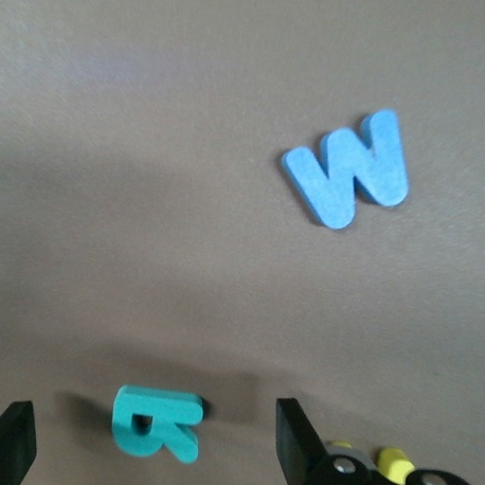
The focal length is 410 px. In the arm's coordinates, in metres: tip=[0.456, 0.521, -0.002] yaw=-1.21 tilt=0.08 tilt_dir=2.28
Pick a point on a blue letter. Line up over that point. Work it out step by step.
Blue letter: pixel (375, 166)
Where the gripper would land: (156, 404)
Offset right in the picture ≈ 0.078 m
Offset up in the picture ≈ 0.091 m
Picture right, in the arm's axes = (cos(yaw), sin(yaw)) = (cos(-1.21), sin(-1.21)) = (0.353, -0.936)
Picture up, in the arm's axes = (-sin(yaw), cos(yaw)) = (0.936, 0.353)
Move = offset right × picture right + offset up × picture up = 0.078 × (0.353, -0.936) + 0.091 × (0.936, 0.353) = (0.113, -0.041) m
Target = tip + move = (0.456, 0.521) + (0.113, -0.041) = (0.569, 0.480) m
Distance to move = √(0.113² + (-0.041)²) = 0.120 m
Already lined up (within 0.02 m)? 0.120 ≥ 0.02, so no
